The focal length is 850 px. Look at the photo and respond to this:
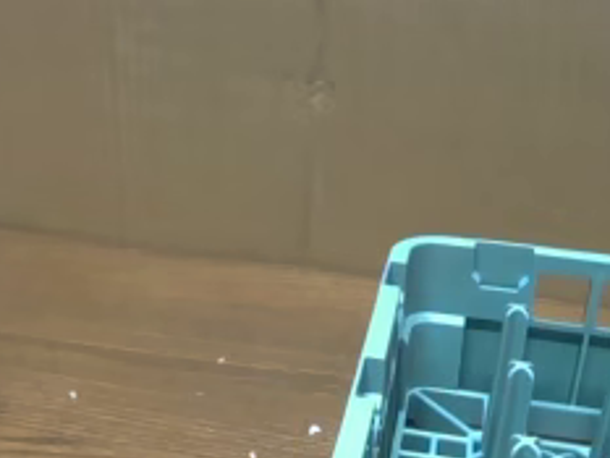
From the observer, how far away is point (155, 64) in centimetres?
62.4

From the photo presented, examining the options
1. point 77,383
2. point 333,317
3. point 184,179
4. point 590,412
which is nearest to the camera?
point 590,412

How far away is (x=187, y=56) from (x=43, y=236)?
19.2 centimetres

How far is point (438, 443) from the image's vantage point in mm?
421

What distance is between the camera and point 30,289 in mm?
593

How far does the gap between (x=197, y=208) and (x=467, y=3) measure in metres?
0.246

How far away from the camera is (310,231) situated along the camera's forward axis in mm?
641

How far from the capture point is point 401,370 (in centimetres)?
42.7

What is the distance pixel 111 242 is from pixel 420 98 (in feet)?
0.884

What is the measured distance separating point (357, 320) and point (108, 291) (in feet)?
0.572

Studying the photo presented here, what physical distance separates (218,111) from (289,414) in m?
0.254

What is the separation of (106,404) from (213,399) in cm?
5.8

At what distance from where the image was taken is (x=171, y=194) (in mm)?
656

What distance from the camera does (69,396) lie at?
468 millimetres

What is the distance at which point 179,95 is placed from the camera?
0.627 m

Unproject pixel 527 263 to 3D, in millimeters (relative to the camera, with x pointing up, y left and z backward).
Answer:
(-17, -112, -423)

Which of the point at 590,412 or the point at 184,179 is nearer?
the point at 590,412

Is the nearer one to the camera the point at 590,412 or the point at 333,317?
the point at 590,412

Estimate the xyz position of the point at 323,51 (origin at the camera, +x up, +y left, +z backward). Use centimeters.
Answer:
(12.1, -1.3, -59.3)

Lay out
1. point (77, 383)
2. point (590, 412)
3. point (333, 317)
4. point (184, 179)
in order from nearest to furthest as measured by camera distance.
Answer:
point (590, 412)
point (77, 383)
point (333, 317)
point (184, 179)

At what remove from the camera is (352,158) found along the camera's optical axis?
61.4 cm

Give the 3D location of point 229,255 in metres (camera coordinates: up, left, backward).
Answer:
(-0.021, 0.058, -0.663)

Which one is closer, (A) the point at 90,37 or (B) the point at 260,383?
(B) the point at 260,383
